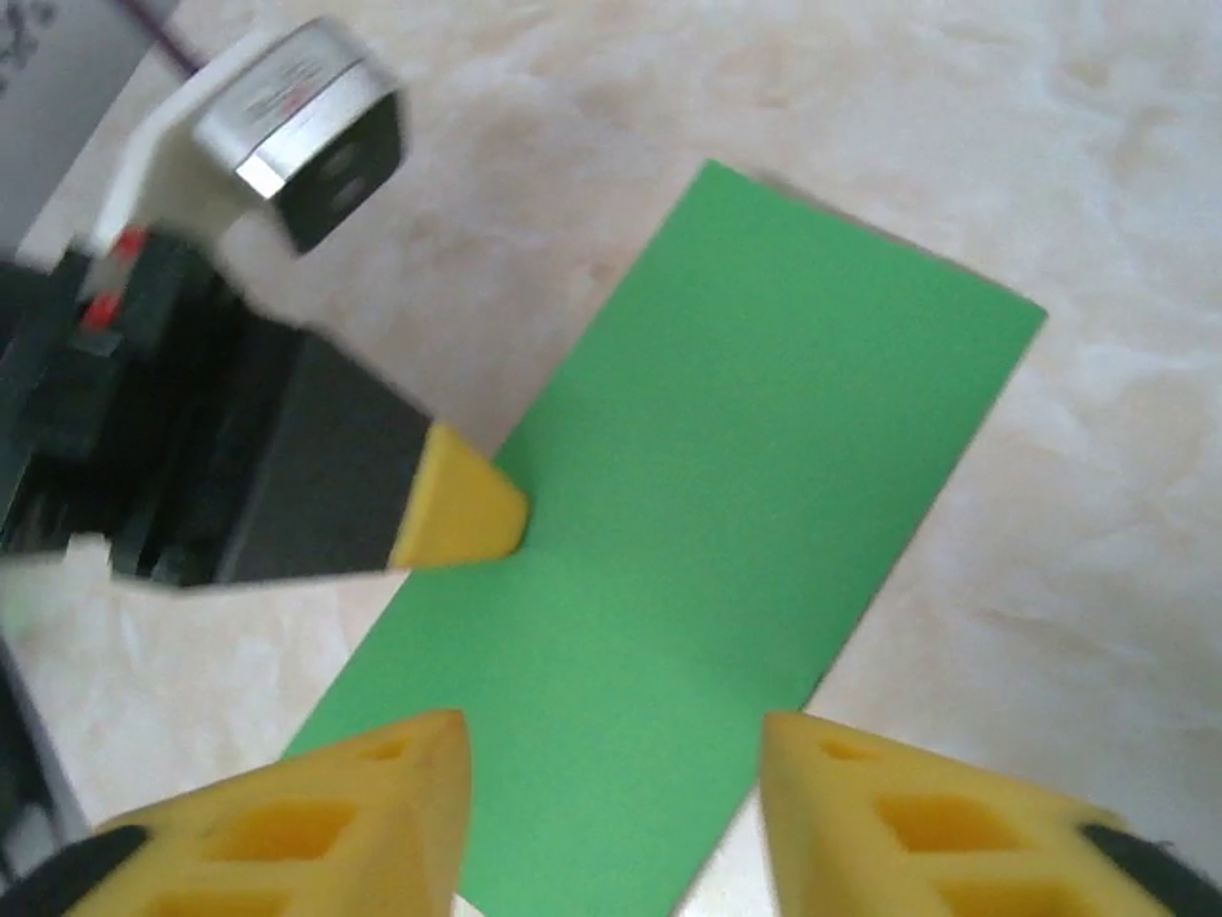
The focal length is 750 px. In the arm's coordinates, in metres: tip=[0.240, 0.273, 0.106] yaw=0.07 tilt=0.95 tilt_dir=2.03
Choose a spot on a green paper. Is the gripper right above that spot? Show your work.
Green paper: at (749, 434)
Going straight down, the gripper lands at: (813, 765)
Offset right in the image: about -0.008 m
Offset up in the image: about 0.085 m
Image right, in the arm's axes = (cos(yaw), sin(yaw)) = (cos(0.07), sin(0.07)) = (0.998, 0.070)
Image up, in the arm's axes = (-sin(yaw), cos(yaw)) = (-0.070, 0.998)
Move = offset right * image right + offset up * image up = -0.008 * (0.998, 0.070) + 0.085 * (-0.070, 0.998) = (-0.014, 0.084) m
New position = tip + move = (0.240, 0.273) + (-0.014, 0.084) = (0.226, 0.357) m
Length of the move = sqrt((-0.014)^2 + 0.084^2) = 0.085 m
Lined up (within 0.02 m)? 0.085 >= 0.02, so no
